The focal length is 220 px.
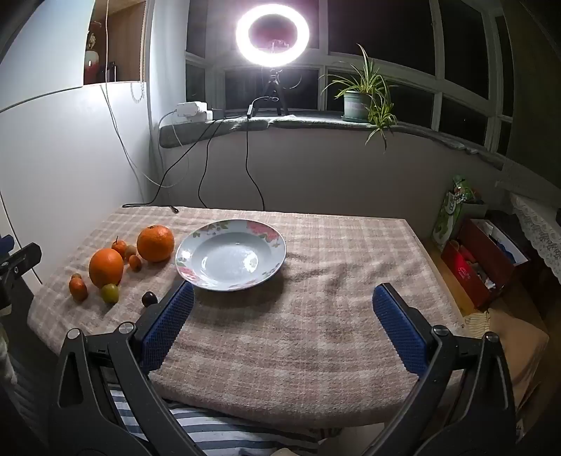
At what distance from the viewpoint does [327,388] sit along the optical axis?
174 millimetres

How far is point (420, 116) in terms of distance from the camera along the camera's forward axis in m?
1.217

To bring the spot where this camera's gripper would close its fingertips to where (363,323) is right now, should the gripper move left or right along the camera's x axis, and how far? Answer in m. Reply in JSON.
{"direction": "right", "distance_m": 0.106}

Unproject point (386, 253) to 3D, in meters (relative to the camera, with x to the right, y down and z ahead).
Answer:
(0.198, 0.060, 0.374)

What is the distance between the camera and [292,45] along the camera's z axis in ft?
2.034

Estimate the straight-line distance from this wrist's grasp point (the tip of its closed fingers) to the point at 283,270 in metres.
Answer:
0.215

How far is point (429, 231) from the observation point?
2.641 ft

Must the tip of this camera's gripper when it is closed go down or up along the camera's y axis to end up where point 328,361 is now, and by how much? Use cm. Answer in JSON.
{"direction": "down", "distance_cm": 12.1}

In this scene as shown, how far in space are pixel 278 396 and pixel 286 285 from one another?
0.552 ft

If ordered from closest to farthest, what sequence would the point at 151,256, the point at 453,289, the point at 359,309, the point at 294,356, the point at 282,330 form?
the point at 294,356 < the point at 282,330 < the point at 359,309 < the point at 151,256 < the point at 453,289

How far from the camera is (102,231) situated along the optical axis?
41.8cm

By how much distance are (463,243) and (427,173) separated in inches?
12.53

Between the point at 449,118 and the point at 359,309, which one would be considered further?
the point at 449,118

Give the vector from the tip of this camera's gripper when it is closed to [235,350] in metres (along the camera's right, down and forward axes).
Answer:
(-0.055, 0.113, 0.085)

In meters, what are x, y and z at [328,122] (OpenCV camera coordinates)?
(0.149, -0.316, 0.634)

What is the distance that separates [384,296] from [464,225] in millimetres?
848

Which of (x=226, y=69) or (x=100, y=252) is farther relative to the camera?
(x=226, y=69)

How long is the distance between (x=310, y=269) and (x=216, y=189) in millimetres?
559

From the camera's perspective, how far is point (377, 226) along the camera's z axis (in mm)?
452

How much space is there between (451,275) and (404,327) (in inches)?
33.16

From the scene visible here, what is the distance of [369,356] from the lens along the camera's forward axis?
202mm

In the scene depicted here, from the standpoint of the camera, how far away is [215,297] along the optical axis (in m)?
0.285

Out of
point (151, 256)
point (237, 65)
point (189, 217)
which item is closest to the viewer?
point (151, 256)

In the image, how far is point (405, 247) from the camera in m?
0.383

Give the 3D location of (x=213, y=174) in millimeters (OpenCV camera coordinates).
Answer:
(-249, -169, 744)

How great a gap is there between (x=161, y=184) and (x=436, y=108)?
5.949ft

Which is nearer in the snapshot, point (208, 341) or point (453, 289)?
point (208, 341)
